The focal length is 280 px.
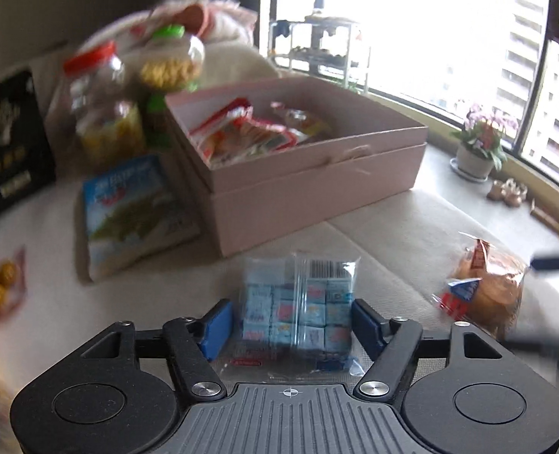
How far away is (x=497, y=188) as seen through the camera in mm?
1294

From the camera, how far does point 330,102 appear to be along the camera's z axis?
1.091 feet

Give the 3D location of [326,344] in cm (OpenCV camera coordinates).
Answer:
(2.2, 5.4, 12.3)

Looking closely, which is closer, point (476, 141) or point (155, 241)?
point (155, 241)

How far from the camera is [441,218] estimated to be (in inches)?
9.20

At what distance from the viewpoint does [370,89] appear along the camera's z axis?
2144mm

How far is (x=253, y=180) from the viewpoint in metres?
0.17

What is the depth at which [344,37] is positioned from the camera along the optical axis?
1.93m

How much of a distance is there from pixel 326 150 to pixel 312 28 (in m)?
2.71

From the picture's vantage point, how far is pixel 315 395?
0.06m

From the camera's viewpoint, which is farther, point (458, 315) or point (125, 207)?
point (125, 207)

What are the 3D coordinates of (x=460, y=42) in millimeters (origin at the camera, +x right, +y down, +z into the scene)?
(1390, -1471, 1542)

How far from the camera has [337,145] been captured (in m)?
0.18

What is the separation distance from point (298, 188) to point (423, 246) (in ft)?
0.36

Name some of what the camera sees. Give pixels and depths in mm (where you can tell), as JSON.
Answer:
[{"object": "blue snack bag", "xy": [132, 214], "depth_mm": 208}, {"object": "open pink box", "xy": [308, 169], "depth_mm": 181}, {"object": "black box", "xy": [10, 146]}]

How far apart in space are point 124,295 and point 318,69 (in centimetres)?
286.1

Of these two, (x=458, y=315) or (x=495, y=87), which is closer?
(x=458, y=315)

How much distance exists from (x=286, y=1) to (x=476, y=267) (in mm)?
3312
